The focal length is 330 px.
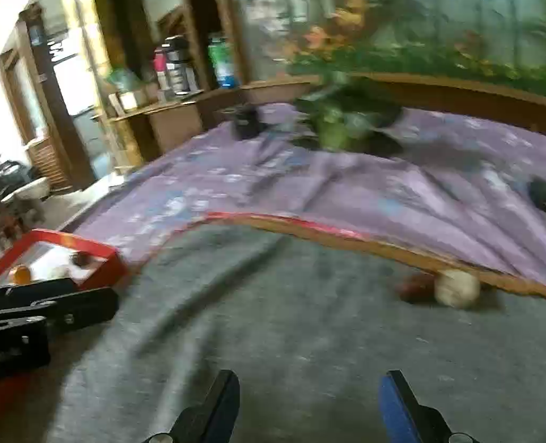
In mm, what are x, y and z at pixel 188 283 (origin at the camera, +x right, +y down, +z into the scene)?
(-71, 49, 264)

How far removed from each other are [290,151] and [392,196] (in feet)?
0.691

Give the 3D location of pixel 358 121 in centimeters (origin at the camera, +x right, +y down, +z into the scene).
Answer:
(9.8, -12.4, 37.4)

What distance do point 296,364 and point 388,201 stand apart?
0.189 m

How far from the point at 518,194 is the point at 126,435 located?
0.422 meters

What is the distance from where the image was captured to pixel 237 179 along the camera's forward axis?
43.6 centimetres

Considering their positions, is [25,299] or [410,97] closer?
[25,299]

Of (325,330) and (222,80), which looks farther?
(222,80)

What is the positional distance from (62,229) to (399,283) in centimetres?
50.0

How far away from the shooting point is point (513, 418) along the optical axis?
112mm

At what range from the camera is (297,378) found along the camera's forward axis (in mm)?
170

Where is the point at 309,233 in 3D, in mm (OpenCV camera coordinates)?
(31, 10, 276)

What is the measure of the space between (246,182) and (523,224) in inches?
12.81

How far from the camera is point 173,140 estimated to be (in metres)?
1.749

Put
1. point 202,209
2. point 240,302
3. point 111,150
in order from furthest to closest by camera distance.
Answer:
point 111,150
point 202,209
point 240,302

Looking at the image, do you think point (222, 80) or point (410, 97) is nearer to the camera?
point (410, 97)

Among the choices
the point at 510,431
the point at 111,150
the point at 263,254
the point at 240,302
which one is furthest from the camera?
the point at 111,150

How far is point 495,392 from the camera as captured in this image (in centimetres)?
12.8

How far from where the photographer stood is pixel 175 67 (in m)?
1.724

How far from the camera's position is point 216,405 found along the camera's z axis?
8.3 cm

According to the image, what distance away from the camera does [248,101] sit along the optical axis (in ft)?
5.065

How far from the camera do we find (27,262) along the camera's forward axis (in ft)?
1.251

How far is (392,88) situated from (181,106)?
39.45 inches
